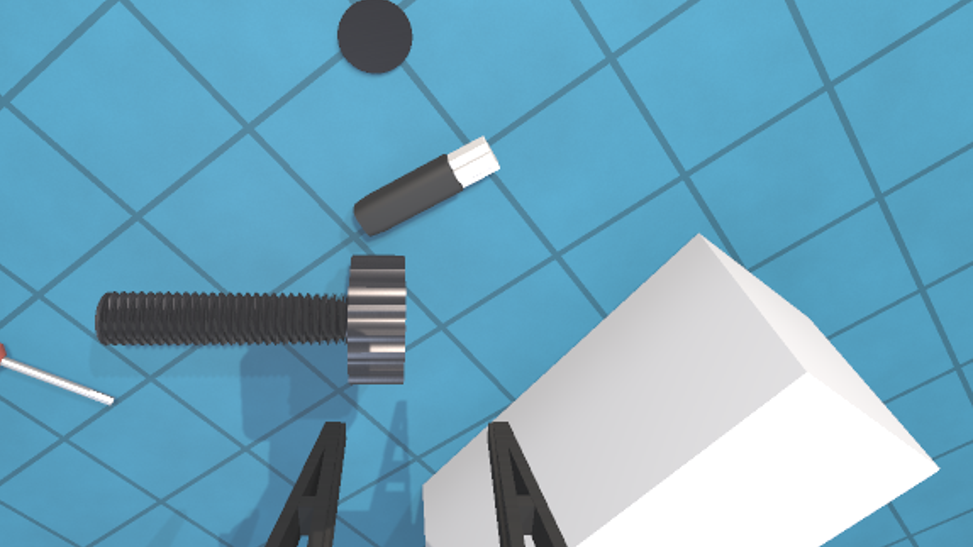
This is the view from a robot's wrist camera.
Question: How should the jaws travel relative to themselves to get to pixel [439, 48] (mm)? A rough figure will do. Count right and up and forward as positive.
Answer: (8, 45, 129)

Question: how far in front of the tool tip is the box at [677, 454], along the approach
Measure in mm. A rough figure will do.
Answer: 60

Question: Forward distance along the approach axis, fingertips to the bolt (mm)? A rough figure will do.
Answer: 101

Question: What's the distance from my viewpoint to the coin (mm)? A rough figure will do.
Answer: 221

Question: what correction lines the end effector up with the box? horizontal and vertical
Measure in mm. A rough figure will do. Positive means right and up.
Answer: (84, -72)

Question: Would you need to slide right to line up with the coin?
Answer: no

